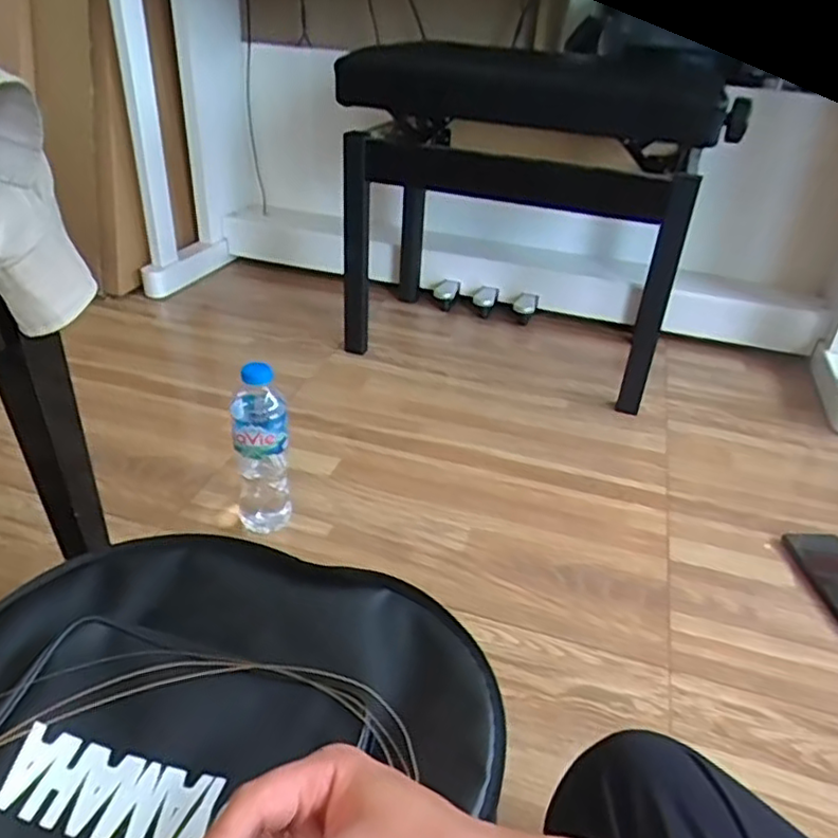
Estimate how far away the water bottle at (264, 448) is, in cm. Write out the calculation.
Opposite edges: (255, 362), (266, 534)
Actual size ≈ 20.4 cm
Apparent size = sqrt((266 - 255)^2 + (534 - 362)^2) = 172 px
Focal length ≈ 670 px
Distance = focal length * actual size / apparent size = 670 * 20.4 / 172 = 79.5 cm
